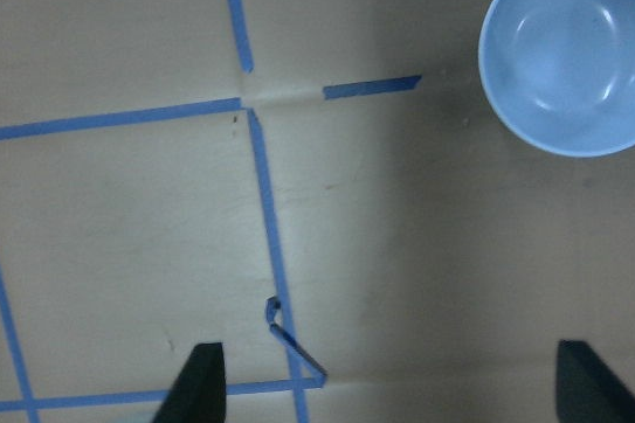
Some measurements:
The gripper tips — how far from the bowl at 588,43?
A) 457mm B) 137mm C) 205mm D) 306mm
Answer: D
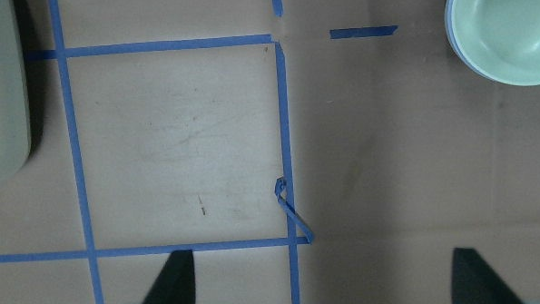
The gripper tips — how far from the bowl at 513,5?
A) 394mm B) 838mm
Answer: A
